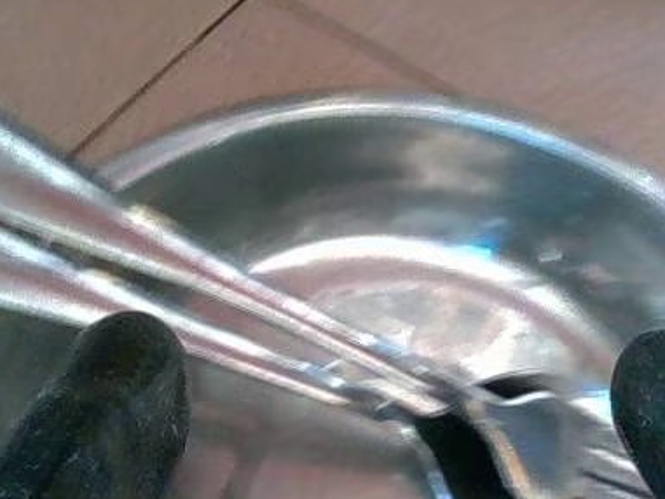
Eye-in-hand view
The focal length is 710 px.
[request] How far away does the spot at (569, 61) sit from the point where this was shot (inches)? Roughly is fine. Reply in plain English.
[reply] Looking through the camera, the spot at (569, 61) is about 9 in away.
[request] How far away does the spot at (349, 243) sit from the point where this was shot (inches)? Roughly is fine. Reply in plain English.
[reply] Looking through the camera, the spot at (349, 243) is about 6 in away.
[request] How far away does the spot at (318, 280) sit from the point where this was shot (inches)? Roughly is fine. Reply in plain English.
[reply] Looking through the camera, the spot at (318, 280) is about 6 in away.
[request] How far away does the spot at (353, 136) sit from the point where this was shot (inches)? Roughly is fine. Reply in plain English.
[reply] Looking through the camera, the spot at (353, 136) is about 6 in away.
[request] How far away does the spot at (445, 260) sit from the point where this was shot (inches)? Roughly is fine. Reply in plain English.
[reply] Looking through the camera, the spot at (445, 260) is about 6 in away.
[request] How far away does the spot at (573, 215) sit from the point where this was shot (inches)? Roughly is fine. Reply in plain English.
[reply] Looking through the camera, the spot at (573, 215) is about 7 in away.
